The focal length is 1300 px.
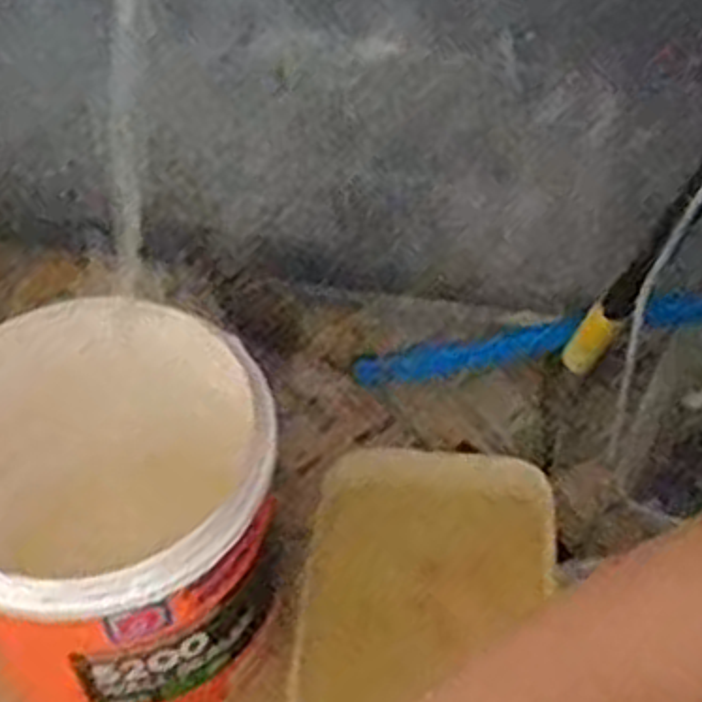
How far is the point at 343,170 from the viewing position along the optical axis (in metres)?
0.893

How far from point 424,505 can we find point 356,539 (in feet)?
0.149

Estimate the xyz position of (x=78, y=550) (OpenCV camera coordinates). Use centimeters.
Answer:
(-15.4, 11.3, 76.5)

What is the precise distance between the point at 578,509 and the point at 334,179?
11.08 inches

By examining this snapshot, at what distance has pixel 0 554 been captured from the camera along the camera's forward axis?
74.2 centimetres

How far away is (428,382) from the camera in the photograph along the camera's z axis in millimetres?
894

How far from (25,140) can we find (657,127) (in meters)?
0.435

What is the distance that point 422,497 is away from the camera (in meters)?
0.793

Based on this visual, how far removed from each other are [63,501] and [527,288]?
360 millimetres

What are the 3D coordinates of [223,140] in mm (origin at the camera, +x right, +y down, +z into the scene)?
(-85, -143, 884)

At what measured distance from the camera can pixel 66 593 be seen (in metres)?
0.640

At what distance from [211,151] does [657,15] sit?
317 mm

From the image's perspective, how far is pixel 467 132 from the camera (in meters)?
0.849

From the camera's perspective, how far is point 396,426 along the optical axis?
88.8 cm

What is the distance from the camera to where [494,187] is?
87.6cm

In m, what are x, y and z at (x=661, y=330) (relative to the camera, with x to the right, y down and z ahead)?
(0.213, -0.014, 0.875)

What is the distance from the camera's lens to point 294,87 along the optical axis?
0.850 metres
